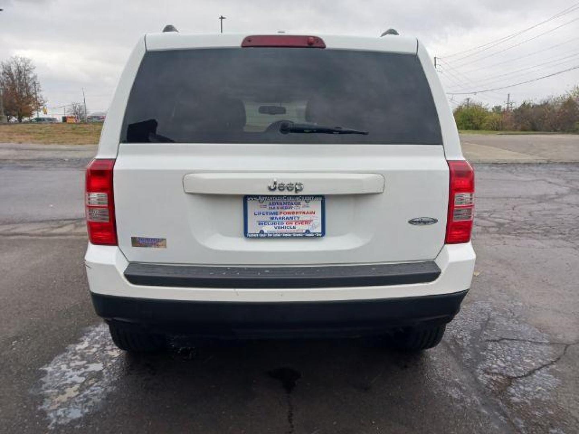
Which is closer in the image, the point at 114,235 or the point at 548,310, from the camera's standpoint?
the point at 114,235

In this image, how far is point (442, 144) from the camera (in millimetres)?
2479

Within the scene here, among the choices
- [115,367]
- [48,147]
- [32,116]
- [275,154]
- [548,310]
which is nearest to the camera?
[275,154]

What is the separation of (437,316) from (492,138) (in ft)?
91.6

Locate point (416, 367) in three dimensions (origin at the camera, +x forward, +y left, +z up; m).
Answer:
(3.09, -0.82, -0.98)

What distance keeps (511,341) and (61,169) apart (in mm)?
13367

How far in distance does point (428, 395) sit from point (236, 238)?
1475mm

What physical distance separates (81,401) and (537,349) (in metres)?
2.99

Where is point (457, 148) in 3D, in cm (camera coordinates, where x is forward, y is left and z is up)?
(250, -88, 36)

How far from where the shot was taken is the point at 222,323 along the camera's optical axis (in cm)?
235

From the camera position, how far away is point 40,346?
10.9ft

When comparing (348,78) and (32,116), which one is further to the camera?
(32,116)

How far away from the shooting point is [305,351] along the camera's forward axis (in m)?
3.28

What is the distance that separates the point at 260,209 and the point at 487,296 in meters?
2.90

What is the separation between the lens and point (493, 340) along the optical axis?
11.4 ft

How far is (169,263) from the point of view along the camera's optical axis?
7.78 ft

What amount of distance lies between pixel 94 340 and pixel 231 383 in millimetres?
1211

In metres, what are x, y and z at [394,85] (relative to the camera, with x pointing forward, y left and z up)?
(2.52, -0.55, 0.69)

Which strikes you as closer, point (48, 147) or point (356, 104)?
point (356, 104)

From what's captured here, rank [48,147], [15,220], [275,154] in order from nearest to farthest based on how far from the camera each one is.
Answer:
[275,154] → [15,220] → [48,147]

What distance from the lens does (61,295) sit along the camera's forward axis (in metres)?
4.28

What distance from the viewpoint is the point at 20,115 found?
66.8 metres

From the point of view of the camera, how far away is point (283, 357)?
3.18m
